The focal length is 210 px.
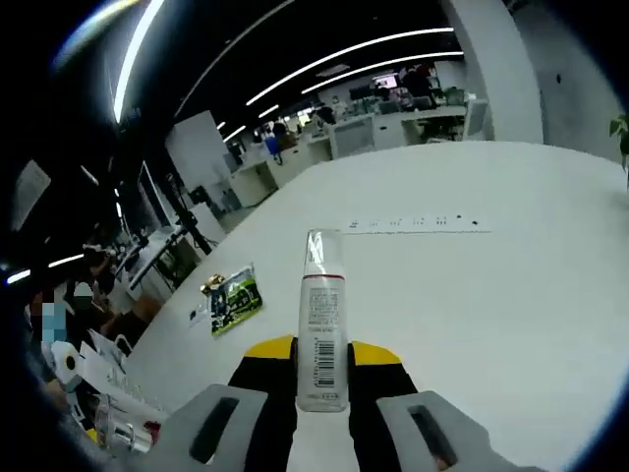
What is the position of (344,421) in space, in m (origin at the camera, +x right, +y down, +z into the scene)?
(0.016, 0.167, 0.144)

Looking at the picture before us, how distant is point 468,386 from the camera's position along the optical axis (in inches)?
4.84

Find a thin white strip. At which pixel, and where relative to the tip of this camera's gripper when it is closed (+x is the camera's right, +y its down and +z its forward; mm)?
[418, 224], offset (148, -92, 211)

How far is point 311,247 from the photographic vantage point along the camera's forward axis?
5.53 inches

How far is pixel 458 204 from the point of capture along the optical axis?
33.9 cm

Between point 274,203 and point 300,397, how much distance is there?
72.9 centimetres

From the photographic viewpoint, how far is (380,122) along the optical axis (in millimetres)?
1935

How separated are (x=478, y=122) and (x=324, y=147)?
173.9 cm

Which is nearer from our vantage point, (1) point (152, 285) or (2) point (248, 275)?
(2) point (248, 275)

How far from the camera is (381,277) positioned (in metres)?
0.279

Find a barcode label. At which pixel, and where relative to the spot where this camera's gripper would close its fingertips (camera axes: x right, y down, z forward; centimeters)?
(324, 364), offset (-1.3, 0.6, -3.3)

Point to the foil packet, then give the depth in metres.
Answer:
(234, 298), 0.357 metres

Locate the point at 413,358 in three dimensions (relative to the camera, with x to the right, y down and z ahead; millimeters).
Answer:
(86, 114, 174)

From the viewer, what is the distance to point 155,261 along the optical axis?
1.544 ft

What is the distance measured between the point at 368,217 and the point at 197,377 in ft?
1.430

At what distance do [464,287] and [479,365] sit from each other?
10.1 cm

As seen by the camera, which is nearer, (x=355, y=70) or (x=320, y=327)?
(x=320, y=327)

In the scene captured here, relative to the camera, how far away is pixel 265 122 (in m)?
4.503

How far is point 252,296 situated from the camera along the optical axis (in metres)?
0.342

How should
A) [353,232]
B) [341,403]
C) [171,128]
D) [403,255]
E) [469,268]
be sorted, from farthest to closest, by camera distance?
[171,128]
[353,232]
[403,255]
[469,268]
[341,403]
